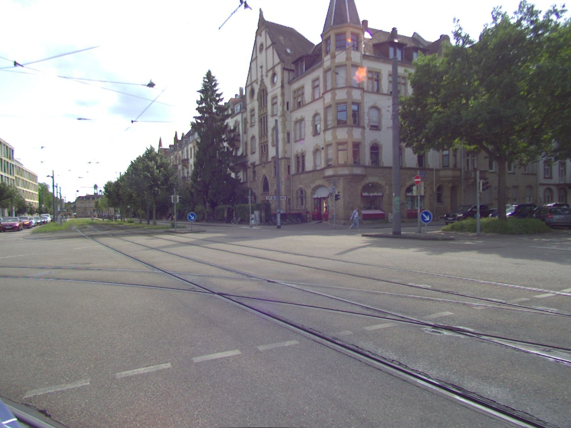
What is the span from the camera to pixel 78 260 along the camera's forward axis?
11236 mm

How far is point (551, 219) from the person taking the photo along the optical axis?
80.7ft

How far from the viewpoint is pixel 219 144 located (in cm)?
4874

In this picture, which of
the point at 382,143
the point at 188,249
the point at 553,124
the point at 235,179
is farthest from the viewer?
the point at 235,179

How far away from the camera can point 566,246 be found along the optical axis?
44.9ft

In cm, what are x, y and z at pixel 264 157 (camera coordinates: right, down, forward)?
(-269, -688, 4430)

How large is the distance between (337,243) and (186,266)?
8263 mm

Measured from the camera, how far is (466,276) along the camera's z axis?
7774mm

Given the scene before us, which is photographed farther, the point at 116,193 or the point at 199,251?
the point at 116,193

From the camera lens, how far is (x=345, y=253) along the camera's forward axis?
12045 millimetres

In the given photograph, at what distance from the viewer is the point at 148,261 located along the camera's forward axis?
1080 centimetres

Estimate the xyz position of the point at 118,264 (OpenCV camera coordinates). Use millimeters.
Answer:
(-4931, 1449, 10200)

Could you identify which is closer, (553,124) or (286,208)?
(553,124)

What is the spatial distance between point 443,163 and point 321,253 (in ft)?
106

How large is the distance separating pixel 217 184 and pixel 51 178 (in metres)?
32.4

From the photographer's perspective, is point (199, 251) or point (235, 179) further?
point (235, 179)

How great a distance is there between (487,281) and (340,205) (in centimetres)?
2678

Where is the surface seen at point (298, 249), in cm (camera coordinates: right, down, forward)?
(49, 129, 1360)

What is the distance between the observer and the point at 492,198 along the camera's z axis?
43.4 meters

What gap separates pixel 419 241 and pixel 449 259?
8.02 metres

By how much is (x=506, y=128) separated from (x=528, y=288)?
15229mm

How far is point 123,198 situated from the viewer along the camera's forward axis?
52.2 metres

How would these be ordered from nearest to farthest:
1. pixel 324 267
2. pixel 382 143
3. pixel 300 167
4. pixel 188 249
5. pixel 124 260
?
pixel 324 267, pixel 124 260, pixel 188 249, pixel 382 143, pixel 300 167
